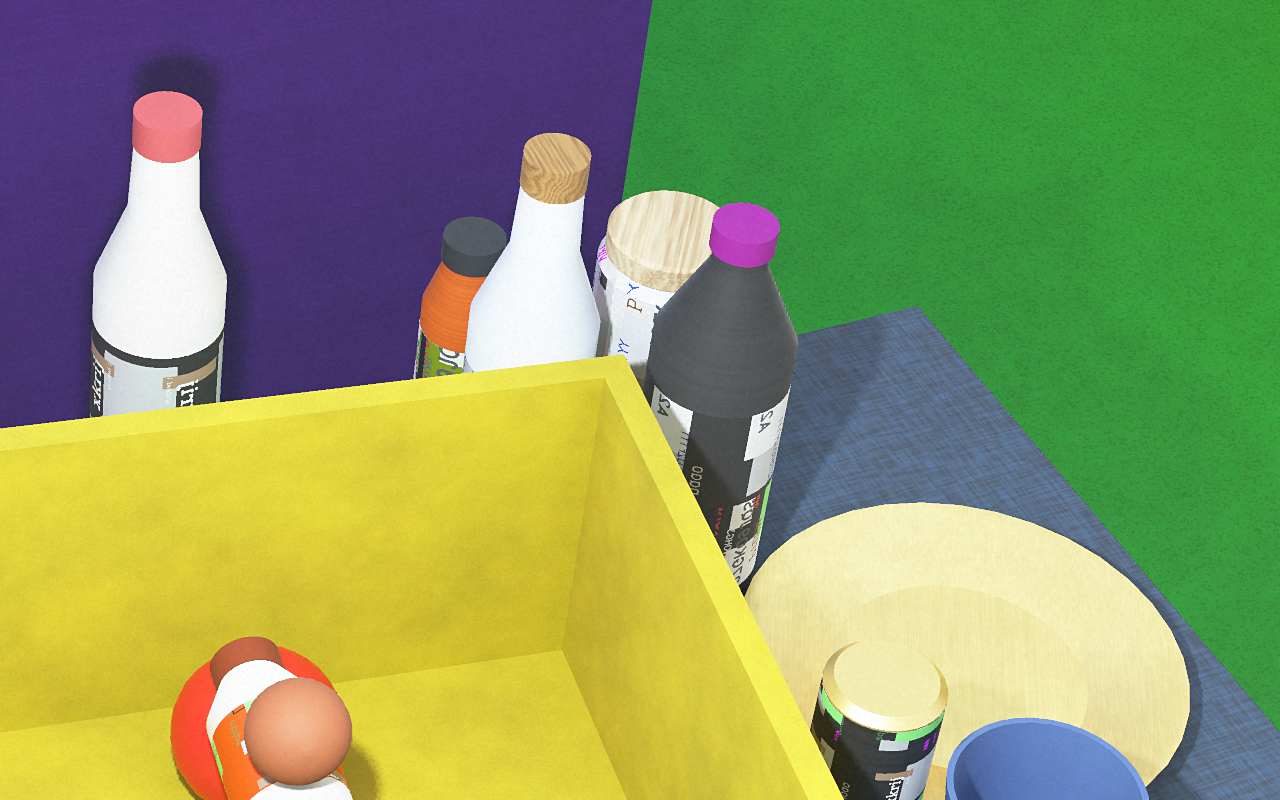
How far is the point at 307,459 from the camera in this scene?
4.820ft

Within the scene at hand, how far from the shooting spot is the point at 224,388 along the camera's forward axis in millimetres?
2104

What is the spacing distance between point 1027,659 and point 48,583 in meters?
0.471

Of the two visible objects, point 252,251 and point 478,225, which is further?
point 252,251

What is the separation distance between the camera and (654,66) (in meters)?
3.281

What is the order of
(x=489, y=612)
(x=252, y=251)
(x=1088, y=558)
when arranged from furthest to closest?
(x=252, y=251) → (x=1088, y=558) → (x=489, y=612)

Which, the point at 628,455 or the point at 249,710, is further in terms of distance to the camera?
the point at 628,455

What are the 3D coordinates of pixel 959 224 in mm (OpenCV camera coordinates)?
(293, -161, 3149)

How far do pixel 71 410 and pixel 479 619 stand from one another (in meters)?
0.562

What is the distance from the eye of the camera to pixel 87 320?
2.015m

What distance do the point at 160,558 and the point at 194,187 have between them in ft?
0.547

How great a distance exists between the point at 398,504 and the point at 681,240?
0.657 ft

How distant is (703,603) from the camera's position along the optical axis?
1.406 metres

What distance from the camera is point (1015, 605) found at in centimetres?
166.5

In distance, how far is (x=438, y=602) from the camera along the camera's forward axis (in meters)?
1.554

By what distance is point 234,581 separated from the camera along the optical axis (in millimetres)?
1503

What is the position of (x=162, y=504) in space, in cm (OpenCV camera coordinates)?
(-20.3, 4.4, 145.9)

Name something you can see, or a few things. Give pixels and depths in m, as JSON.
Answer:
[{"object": "bottle", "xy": [726, 379], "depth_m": 1.537}, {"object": "ball", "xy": [297, 731], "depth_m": 1.341}]
